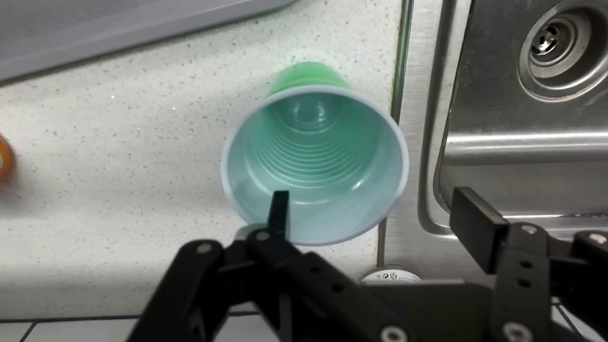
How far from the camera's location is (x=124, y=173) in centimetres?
30.6

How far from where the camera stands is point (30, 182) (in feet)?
1.015

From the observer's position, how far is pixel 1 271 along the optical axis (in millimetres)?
365

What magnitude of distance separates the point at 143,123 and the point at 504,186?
0.382 m

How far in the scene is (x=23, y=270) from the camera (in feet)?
1.197

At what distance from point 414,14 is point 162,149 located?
0.737ft

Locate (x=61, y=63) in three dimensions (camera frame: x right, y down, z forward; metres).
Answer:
(-0.170, -0.071, 0.240)

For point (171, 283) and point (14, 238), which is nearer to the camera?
point (171, 283)

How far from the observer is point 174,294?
0.089m

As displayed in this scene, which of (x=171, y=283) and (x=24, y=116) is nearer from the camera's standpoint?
(x=171, y=283)

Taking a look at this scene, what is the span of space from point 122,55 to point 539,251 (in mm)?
277

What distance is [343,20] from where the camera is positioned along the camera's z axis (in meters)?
0.246

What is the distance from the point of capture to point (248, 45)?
253 mm

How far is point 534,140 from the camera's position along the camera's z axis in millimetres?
418

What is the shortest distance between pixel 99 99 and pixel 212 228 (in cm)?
14.9

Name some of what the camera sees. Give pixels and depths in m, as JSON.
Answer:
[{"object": "green cup", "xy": [314, 147], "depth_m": 0.253}]

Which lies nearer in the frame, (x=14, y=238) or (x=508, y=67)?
(x=14, y=238)

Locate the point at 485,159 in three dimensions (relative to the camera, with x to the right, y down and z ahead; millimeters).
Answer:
(215, -9, 418)
